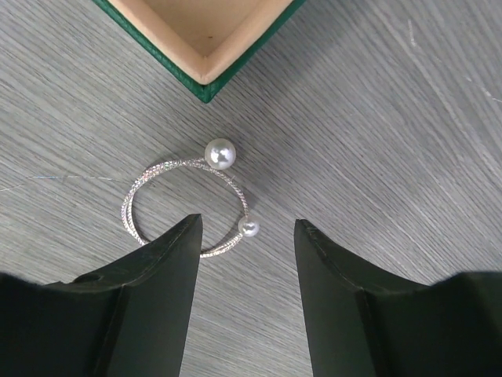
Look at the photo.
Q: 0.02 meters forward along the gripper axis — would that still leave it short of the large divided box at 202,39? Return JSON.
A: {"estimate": true}
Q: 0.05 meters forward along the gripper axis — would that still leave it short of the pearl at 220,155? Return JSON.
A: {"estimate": false}
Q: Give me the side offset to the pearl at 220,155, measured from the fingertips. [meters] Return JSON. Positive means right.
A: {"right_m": -0.012}
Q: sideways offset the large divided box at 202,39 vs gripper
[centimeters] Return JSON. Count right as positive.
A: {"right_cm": -1.9}
